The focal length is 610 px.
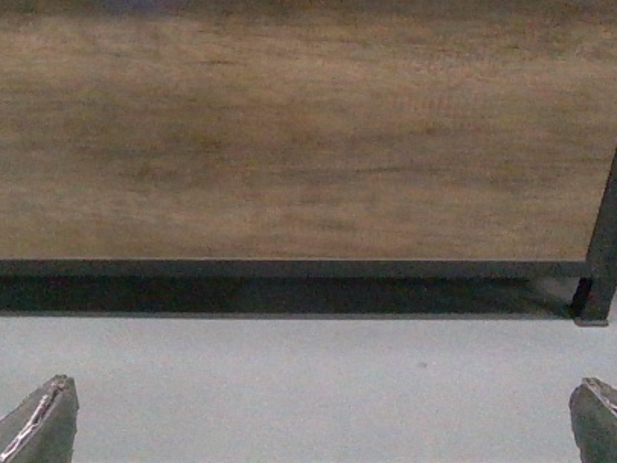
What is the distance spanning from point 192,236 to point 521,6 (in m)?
0.512

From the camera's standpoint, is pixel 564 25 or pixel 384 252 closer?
pixel 564 25

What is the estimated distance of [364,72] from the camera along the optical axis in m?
0.763

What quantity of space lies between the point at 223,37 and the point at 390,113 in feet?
0.753

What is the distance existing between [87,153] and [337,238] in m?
0.363

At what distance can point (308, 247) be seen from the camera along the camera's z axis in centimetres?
88.2

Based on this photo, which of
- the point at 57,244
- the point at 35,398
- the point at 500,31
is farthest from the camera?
the point at 57,244

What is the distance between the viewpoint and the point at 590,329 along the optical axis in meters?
0.965

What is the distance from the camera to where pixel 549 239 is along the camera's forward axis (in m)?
0.890

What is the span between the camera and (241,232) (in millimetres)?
866

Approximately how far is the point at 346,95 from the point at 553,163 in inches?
11.62

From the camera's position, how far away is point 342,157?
81.5cm

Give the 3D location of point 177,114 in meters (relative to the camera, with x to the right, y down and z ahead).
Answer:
(-0.169, -0.149, 0.777)

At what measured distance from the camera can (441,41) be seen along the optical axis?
29.58 inches

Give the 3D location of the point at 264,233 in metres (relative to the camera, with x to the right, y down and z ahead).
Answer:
(-0.064, 0.004, 0.869)

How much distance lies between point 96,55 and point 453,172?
0.483m

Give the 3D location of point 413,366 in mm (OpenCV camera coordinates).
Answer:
(151, 195, 878)

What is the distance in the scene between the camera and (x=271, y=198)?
841 mm

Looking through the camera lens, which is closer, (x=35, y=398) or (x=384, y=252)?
(x=35, y=398)

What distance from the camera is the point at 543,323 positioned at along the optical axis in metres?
0.972

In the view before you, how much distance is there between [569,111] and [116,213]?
0.616 m

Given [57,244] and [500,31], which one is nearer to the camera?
[500,31]

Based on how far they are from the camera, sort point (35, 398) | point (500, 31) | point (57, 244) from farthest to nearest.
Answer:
point (57, 244) > point (500, 31) > point (35, 398)
